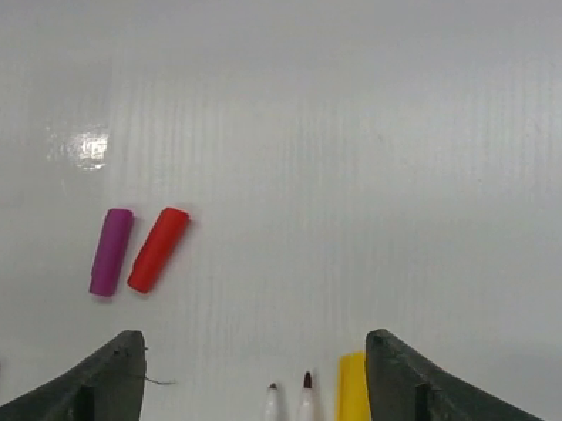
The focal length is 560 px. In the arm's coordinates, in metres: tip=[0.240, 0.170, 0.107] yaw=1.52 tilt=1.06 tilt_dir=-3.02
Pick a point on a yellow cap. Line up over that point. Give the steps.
Yellow cap: pixel (353, 400)
Where the gripper would land: (320, 348)
Offset right in the image ~ 0.014 m
Offset up in the image ~ -0.020 m
Image right, in the arm's axes = (cos(yaw), sin(yaw)) = (cos(1.52), sin(1.52)) = (0.051, 0.999)
Image up, in the arm's axes = (-sin(yaw), cos(yaw)) = (-0.999, 0.051)
Move = offset right * image right + offset up * image up = 0.014 * (0.051, 0.999) + (-0.020) * (-0.999, 0.051) = (0.021, 0.013) m
New position = tip + move = (0.240, 0.170) + (0.021, 0.013) = (0.261, 0.183) m
Length of the move = sqrt(0.021**2 + 0.013**2) = 0.025 m
Lined up before moving (within 0.02 m)? 0.025 >= 0.02, so no
